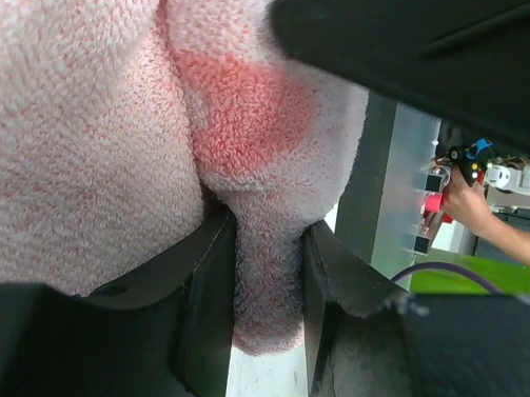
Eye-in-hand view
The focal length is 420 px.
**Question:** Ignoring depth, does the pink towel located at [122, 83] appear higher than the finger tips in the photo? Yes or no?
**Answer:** Yes

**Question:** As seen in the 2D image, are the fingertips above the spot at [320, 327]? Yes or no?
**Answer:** Yes

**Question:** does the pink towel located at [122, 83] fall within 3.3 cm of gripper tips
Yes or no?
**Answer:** No

